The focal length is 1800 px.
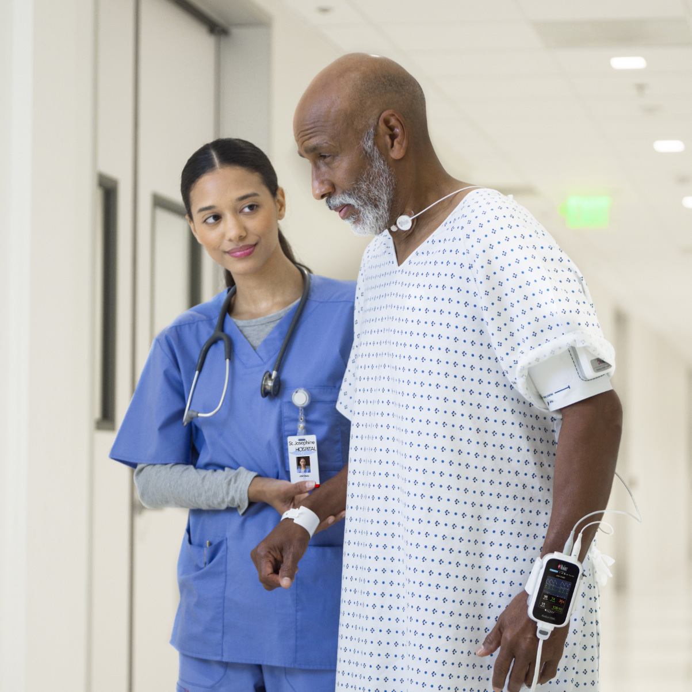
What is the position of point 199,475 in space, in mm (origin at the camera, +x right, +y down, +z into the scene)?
(-254, 225, 3137)

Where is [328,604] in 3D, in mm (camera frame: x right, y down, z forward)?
(-30, 444, 3096)

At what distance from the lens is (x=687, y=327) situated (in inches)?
1014

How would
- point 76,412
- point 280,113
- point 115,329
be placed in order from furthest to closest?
point 280,113
point 115,329
point 76,412

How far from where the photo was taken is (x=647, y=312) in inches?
929

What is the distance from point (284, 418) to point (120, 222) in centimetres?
288

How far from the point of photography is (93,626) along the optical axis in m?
5.46

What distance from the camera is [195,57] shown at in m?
6.99

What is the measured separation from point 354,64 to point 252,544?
0.90m

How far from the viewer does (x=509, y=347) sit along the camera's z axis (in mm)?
2287

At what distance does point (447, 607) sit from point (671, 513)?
29310 mm

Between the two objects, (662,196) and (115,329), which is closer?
(115,329)

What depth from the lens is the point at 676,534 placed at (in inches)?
1282

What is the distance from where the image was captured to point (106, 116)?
5820mm

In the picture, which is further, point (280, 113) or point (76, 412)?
point (280, 113)

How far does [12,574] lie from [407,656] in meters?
2.28

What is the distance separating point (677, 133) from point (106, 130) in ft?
17.2

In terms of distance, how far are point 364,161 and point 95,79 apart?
8.81ft

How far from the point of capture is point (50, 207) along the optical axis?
186 inches

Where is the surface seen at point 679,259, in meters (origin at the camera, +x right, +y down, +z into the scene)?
(3.11, -0.81, 16.81)

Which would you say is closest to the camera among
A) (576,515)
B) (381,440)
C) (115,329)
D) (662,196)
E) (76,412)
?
(576,515)

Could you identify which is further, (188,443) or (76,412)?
(76,412)

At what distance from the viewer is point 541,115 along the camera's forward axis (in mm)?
9953
